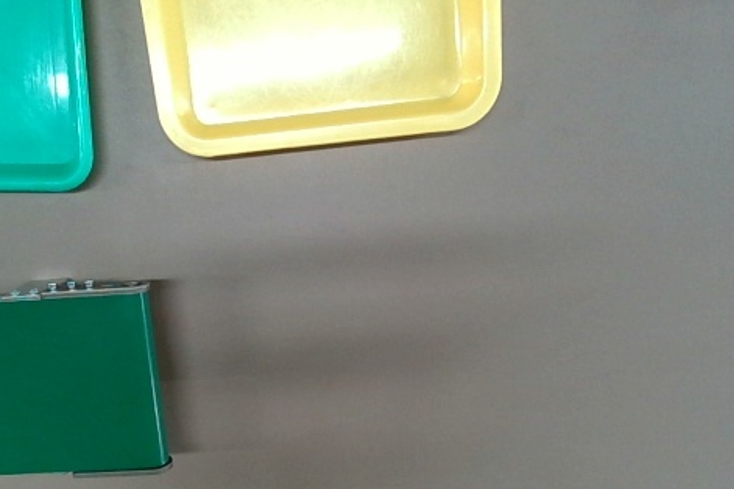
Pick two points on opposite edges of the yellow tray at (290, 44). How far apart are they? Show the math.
Real size ≈ 26.6 cm
Opposite edges: (148, 47), (499, 47)
Size in pixels = 499 - 148 = 351 px
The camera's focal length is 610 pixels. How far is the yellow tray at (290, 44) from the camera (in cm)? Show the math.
Distance = focal length * real size / size in pixels = 610 * 26.6 / 351 = 46.2 cm
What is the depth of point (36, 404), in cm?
48.8
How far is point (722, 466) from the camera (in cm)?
56.8
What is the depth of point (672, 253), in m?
0.515
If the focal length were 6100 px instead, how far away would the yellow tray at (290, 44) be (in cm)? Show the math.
Distance = focal length * real size / size in pixels = 6100 * 26.6 / 351 = 462.3 cm
